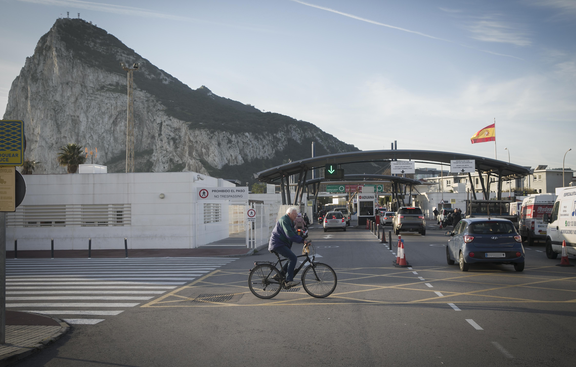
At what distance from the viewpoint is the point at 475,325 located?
6958mm

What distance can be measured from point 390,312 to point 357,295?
1.68 metres

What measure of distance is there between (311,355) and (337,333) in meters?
1.08

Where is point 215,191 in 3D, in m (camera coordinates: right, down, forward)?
(-3.62, 0.40, 23.28)

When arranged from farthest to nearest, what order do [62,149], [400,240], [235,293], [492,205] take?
[62,149] → [492,205] → [400,240] → [235,293]

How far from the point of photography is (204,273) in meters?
14.0

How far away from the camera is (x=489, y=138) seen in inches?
1844

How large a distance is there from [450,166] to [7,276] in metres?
39.8

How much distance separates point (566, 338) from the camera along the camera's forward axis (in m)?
6.17

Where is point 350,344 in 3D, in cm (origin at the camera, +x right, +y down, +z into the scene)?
(81, 210, 606)

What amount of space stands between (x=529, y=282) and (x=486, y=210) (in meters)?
23.2

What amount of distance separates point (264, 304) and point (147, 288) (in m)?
3.73

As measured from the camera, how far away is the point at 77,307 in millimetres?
9008

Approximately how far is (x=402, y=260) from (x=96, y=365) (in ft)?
35.4

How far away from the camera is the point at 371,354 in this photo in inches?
220

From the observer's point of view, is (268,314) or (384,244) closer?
(268,314)

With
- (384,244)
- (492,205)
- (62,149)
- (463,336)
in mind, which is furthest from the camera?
(62,149)

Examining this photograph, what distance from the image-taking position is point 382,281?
11481 mm

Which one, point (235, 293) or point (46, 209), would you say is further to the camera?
point (46, 209)

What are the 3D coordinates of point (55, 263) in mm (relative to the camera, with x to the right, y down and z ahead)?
(-8886, 3066, 17878)

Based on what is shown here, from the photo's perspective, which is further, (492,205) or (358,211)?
(358,211)

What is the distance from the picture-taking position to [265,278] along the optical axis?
368 inches

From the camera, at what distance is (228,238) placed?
26.5m
